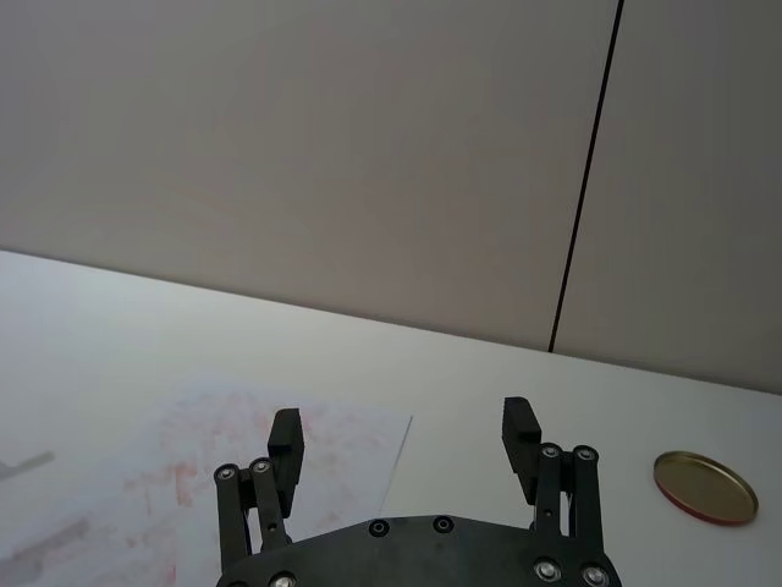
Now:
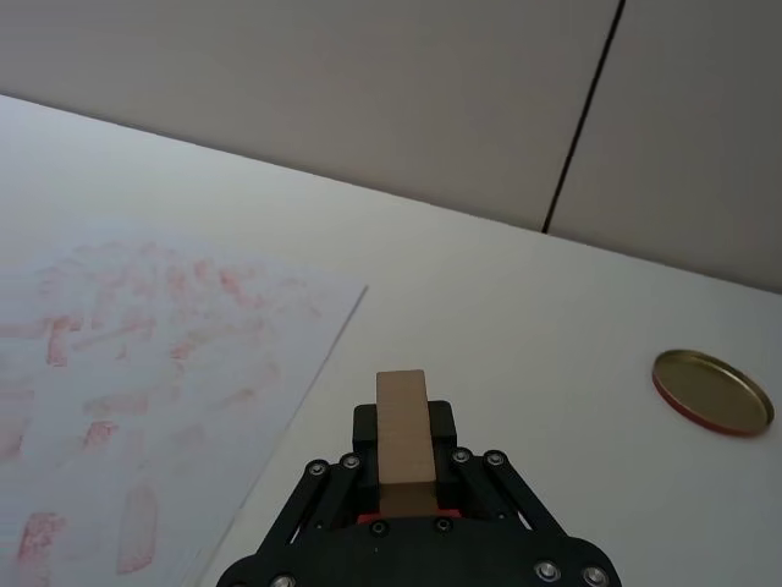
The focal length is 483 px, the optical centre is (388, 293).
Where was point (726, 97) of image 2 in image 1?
[677, 242]
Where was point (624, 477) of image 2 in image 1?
[638, 568]
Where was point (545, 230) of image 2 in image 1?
[551, 349]
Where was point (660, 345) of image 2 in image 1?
[658, 448]
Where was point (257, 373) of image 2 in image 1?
[337, 500]
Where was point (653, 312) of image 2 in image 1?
[650, 418]
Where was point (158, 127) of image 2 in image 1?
[221, 285]
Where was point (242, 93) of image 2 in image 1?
[292, 257]
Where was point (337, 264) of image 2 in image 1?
[385, 398]
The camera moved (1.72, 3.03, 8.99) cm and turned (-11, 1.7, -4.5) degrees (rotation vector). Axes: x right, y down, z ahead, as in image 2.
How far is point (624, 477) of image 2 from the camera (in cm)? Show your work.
Same point in image 1: (638, 568)
Lens distortion: small
Corrected for the turn = (638, 568) rotated by (11, -1.7, 4.5) degrees = (583, 469)
Disparity in x = 583 − 624 = -41 px
Pixels from centre = 583 − 388 = 195 px
Depth = (focal length × move right − pixels from centre × move ahead) ÷ disparity = (483 × 1.72 − 195 × 8.99) ÷ (-41) = (830.76 − 1753.05) ÷ (-41) = -922.29 ÷ (-41) = 22.5 cm
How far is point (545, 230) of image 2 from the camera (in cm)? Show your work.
Same point in image 1: (551, 349)
Lens distortion: small
Corrected for the turn = (551, 349) rotated by (11, -1.7, 4.5) degrees = (533, 268)
Disparity in y = 268 − 230 = 38 px
Pixels from centre = 268 − 293 = -25 px
Depth = (focal length × move down − pixels from centre × move ahead) ÷ disparity = (483 × 3.03 − (-25) × 8.99) ÷ 38 = (1463.49 − (-224.75)) ÷ 38 = 1688.24 ÷ 38 = 44.4 cm
